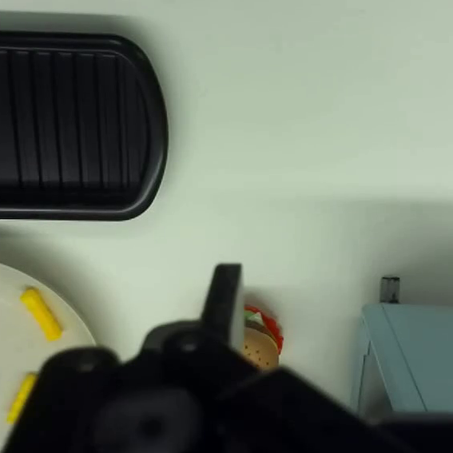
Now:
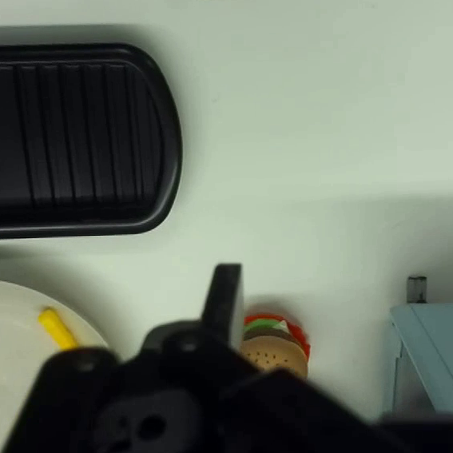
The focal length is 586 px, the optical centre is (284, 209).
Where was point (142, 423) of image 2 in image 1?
on the gripper
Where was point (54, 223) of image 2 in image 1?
[40, 206]
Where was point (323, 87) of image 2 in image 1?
[309, 88]
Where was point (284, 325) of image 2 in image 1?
[258, 317]
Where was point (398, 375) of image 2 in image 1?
[364, 371]
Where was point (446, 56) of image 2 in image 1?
[430, 64]
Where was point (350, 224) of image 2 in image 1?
[329, 222]
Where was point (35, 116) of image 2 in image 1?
[26, 100]
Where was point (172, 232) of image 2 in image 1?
[155, 220]
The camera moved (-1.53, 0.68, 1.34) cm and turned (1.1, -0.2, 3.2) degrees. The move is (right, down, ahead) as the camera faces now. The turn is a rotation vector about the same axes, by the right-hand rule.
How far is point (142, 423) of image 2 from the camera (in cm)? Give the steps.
Same point in image 1: it moves with the camera, so can't triangulate
Estimated depth ≈ 11.3 cm
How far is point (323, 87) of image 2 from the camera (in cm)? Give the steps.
Same point in image 1: (309, 88)
Lens distortion: small
Without the rotation = (309, 88) rotated by (-1.1, 0.2, -3.2) degrees = (304, 98)
Parallax in x = 304 - 323 = -19 px
Pixels from centre = 304 - 284 = 20 px
Depth = (focal length · move right - pixels from centre · move ahead) / parallax = (586 · (-1.53) - 20 · 1.34) / (-19) = (-896.58 - 26.8) / (-19) = -923.38 / (-19) = 48.6 cm
